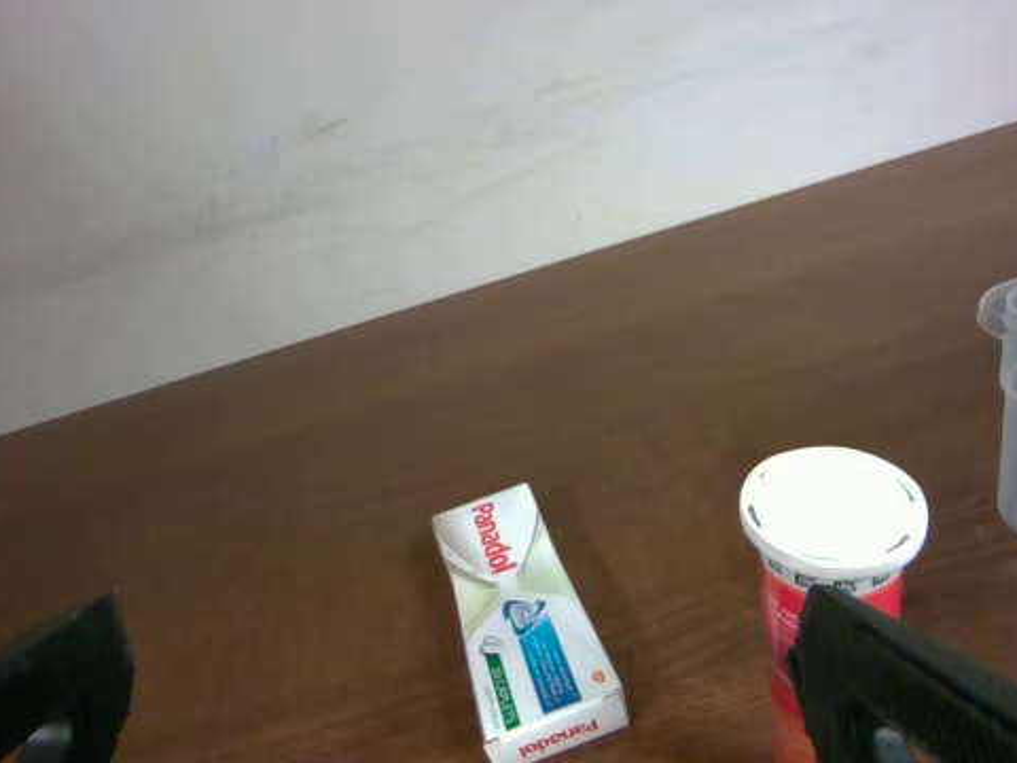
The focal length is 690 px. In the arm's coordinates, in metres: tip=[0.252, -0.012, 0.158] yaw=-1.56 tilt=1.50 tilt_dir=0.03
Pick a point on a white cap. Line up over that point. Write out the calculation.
White cap: at (831, 501)
Where the gripper would land: below the picture
Error right in the picture ≈ 0.070 m
Error up in the picture ≈ 0.046 m
Picture right, in the arm's axes = (cos(yaw), sin(yaw)) = (cos(-1.56), sin(-1.56)) = (0.011, -1.000)
Picture up, in the arm's axes = (-sin(yaw), cos(yaw)) = (1.000, 0.011)
Move = error right · picture right + error up · picture up = 0.070 · (0.011, -1.000) + 0.046 · (1.000, 0.011) = (0.047, -0.069) m
Target = tip + move = (0.252, -0.012) + (0.047, -0.069) = (0.299, -0.081) m
Length of the move = √(0.047² + (-0.069)²) = 0.083 m
Already lined up (within 0.02 m)? 0.083 ≥ 0.02, so no
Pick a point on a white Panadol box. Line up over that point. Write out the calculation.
White Panadol box: at (543, 677)
Where the gripper would land: below the picture
Error right in the picture ≈ -0.011 m
Error up in the picture ≈ 0.095 m
Picture right, in the arm's axes = (cos(yaw), sin(yaw)) = (cos(-1.56), sin(-1.56)) = (0.011, -1.000)
Picture up, in the arm's axes = (-sin(yaw), cos(yaw)) = (1.000, 0.011)
Move = error right · picture right + error up · picture up = -0.011 · (0.011, -1.000) + 0.095 · (1.000, 0.011) = (0.095, 0.012) m
Target = tip + move = (0.252, -0.012) + (0.095, 0.012) = (0.347, 0.000) m
Length of the move = √(0.095² + 0.012²) = 0.096 m
Already lined up (within 0.02 m)? 0.096 ≥ 0.02, so no
